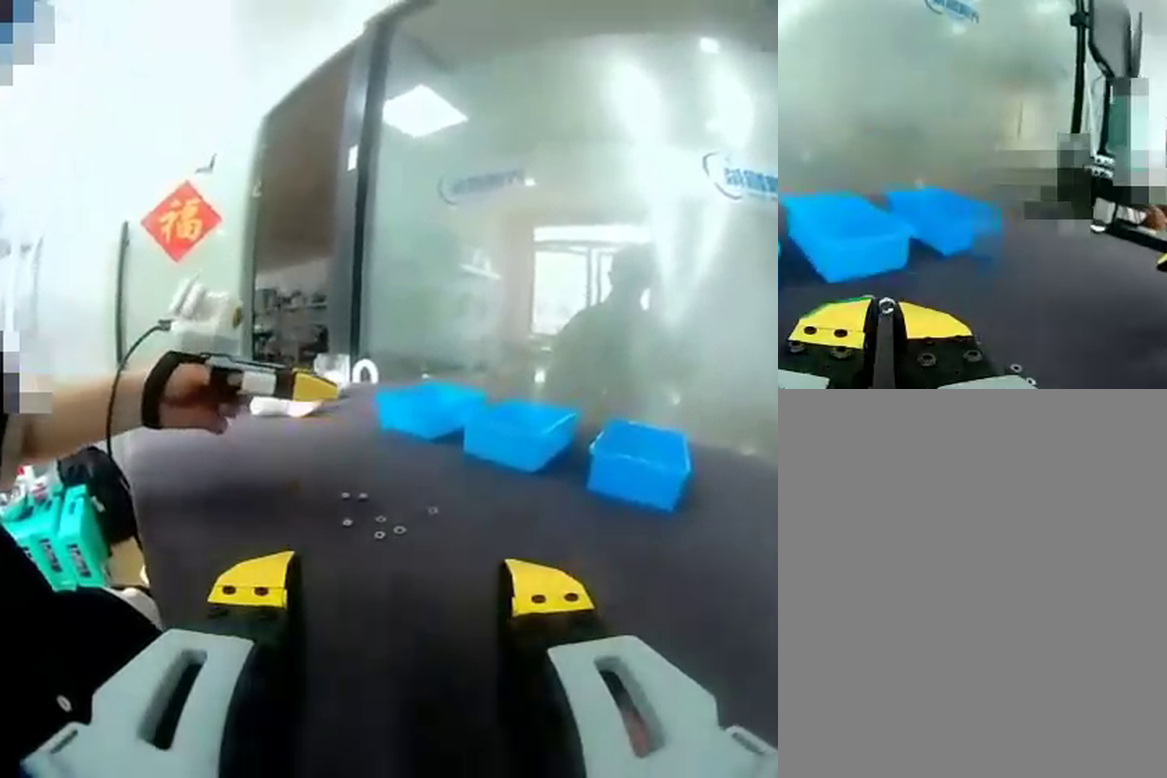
- estimated depth of the dark desk at (1063, 311): 316mm
- estimated depth of point (886, 92): 626mm
- estimated depth of point (1000, 232): 551mm
- estimated depth of point (999, 113): 995mm
- estimated depth of point (1093, 273): 431mm
